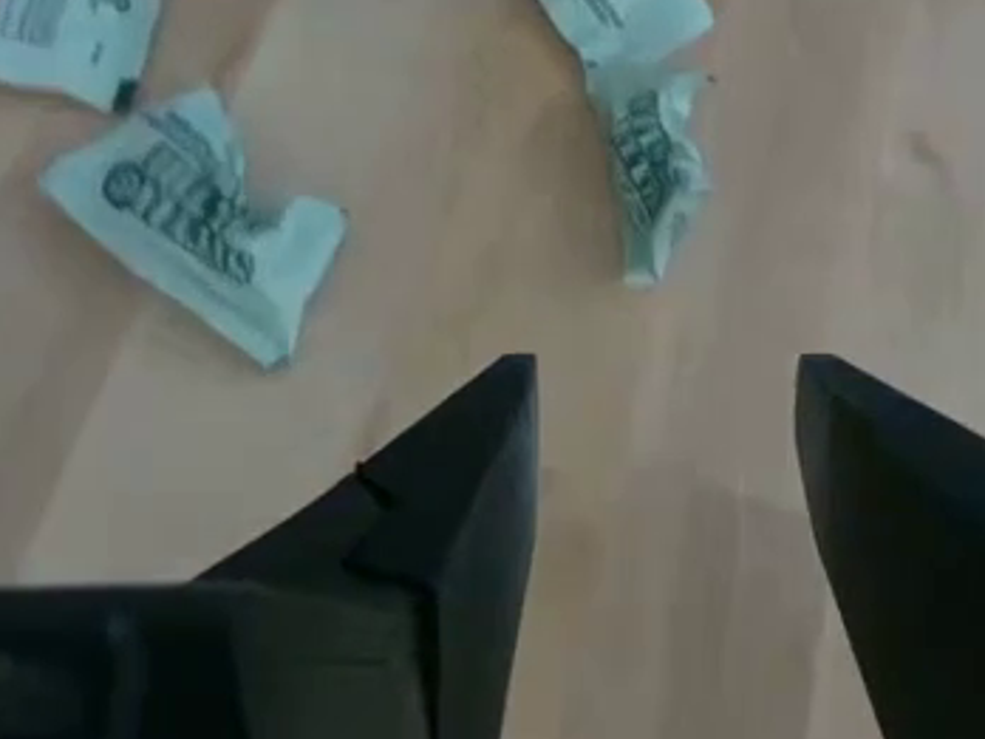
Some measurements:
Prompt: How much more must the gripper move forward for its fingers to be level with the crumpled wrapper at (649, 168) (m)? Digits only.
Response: 0.081

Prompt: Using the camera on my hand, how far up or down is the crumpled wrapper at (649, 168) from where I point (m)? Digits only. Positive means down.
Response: -0.006

